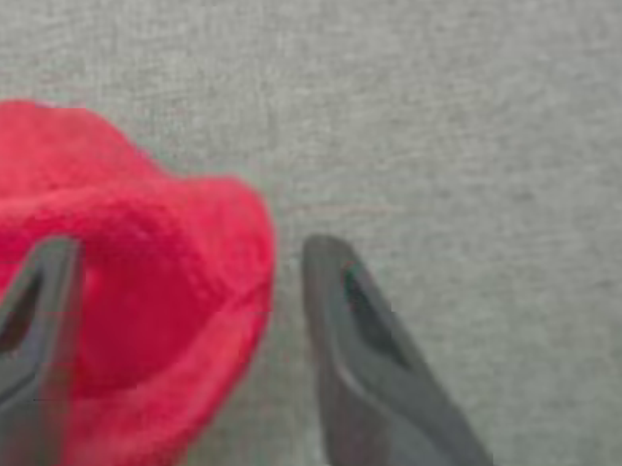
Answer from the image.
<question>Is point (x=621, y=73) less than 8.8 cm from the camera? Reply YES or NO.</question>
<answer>NO</answer>
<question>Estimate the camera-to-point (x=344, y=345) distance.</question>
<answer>9.0 cm</answer>
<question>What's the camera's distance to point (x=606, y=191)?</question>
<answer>16.0 cm</answer>
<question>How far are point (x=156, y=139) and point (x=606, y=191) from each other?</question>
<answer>9.2 cm</answer>
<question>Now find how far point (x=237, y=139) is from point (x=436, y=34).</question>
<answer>5.2 cm</answer>
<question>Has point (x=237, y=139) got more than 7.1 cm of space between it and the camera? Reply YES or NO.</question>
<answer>YES</answer>
